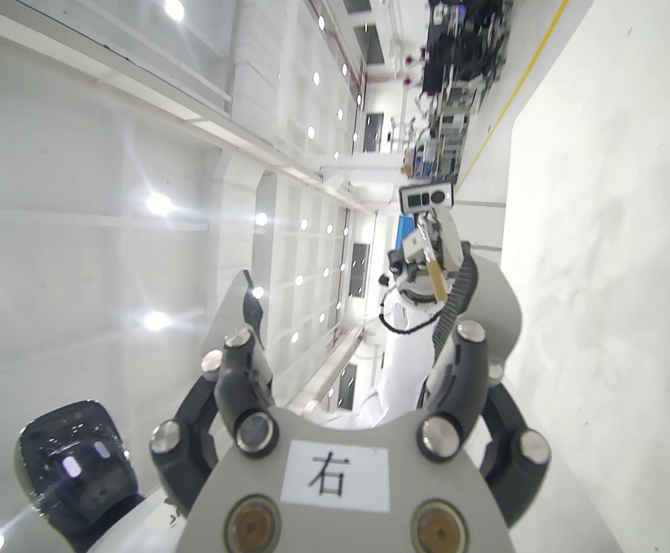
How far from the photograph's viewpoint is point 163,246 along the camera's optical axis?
3376 mm

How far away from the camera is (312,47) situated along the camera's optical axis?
5363mm

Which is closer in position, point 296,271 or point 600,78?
point 600,78

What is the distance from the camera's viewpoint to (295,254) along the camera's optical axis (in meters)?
6.14

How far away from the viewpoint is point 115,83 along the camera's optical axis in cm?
226.4

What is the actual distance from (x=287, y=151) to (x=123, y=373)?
445.3 cm

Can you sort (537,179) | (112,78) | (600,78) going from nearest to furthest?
(600,78), (537,179), (112,78)

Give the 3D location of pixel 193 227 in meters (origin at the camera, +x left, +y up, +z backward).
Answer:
(2.140, 0.527, -3.691)

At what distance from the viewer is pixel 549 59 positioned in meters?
2.01

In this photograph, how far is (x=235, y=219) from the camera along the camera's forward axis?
425.8 centimetres

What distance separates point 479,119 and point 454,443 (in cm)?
578.7

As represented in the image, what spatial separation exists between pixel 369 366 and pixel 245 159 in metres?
6.43

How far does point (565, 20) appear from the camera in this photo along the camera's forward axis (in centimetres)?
169.5

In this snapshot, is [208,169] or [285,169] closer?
[208,169]

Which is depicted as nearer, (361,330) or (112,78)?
(112,78)

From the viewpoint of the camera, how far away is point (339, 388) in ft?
24.24

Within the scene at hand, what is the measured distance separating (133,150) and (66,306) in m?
1.91

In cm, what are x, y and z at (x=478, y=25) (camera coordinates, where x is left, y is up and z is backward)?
(-224.1, 377.2, -376.0)

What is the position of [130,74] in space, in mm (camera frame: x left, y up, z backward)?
(1969, 1777, -2190)

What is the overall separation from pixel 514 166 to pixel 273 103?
16.484 feet

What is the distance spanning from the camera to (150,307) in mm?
3258

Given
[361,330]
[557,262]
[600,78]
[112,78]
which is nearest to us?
[600,78]

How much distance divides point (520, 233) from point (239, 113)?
443.1 centimetres
